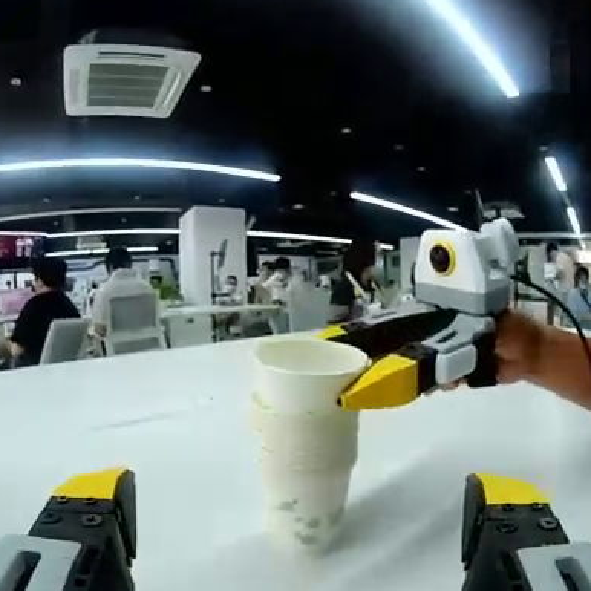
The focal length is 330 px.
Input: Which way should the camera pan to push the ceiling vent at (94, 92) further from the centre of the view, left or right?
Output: right
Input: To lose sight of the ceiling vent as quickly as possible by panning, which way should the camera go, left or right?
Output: right
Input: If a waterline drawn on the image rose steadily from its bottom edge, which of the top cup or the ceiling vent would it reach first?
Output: the top cup
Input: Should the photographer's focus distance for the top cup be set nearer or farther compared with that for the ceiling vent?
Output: nearer
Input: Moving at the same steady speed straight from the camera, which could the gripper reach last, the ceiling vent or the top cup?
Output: the ceiling vent
